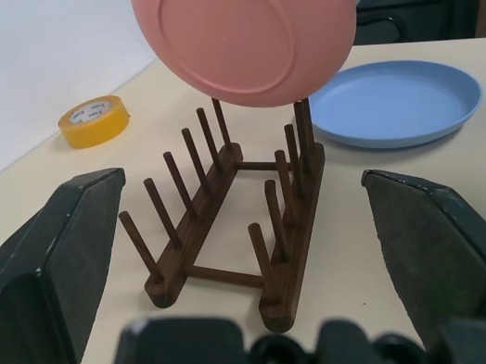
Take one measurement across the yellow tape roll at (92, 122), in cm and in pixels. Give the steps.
Real span ≈ 10.1 cm
Opposite edges: (65, 136), (124, 107)
Apparent span = √((124 - 65)² + (136 - 107)²) = 66 px
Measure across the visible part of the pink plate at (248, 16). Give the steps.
Real span ≈ 15.3 cm
Opposite edges: (136, 16), (354, 16)
Apparent span = 354 - 136 = 218 px
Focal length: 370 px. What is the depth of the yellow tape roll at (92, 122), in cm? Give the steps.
Distance = focal length · real span / apparent span = 370 · 10.1 / 66 = 56.6 cm
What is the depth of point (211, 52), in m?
0.266
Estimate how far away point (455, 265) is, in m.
0.067
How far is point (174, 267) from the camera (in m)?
0.296
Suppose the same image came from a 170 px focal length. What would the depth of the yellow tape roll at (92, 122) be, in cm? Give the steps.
Distance = focal length · real span / apparent span = 170 · 10.1 / 66 = 26.0 cm
